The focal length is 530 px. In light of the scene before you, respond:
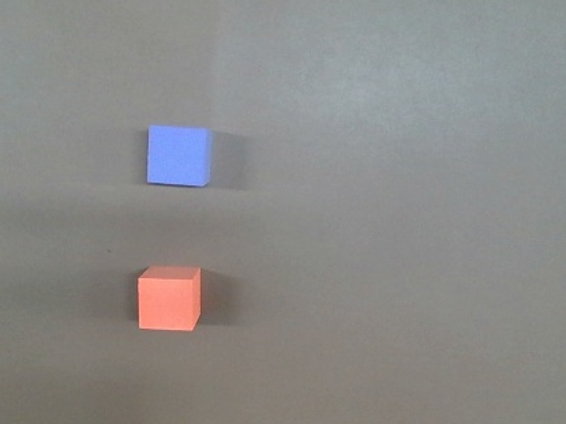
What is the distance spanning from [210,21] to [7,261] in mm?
381

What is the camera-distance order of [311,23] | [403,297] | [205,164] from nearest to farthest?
1. [205,164]
2. [311,23]
3. [403,297]

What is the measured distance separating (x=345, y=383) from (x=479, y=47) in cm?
42.6

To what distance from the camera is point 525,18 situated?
0.601m

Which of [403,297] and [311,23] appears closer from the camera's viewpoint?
[311,23]

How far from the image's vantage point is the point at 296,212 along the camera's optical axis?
631 millimetres

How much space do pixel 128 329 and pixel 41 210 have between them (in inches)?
7.14

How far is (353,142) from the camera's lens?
24.40 inches

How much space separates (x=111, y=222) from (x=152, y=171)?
0.365 ft

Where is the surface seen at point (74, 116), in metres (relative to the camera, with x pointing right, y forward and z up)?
(-0.244, 0.615, 0.111)

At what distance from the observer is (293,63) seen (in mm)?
607

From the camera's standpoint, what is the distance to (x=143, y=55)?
60.5cm

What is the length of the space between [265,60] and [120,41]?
0.164 meters

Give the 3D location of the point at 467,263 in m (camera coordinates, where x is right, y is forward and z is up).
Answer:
(0.220, 0.641, -0.063)

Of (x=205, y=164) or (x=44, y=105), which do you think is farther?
(x=44, y=105)

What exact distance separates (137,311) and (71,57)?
30.9 cm

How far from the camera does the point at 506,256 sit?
2.099ft

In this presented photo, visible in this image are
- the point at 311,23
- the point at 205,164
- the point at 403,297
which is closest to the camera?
the point at 205,164

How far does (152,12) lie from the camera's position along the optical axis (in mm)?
599

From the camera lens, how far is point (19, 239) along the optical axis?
63.5 cm

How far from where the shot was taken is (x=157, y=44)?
0.604m

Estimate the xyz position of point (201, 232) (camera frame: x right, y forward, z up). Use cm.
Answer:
(-9.9, 63.4, -2.6)

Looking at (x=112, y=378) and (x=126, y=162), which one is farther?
(x=112, y=378)
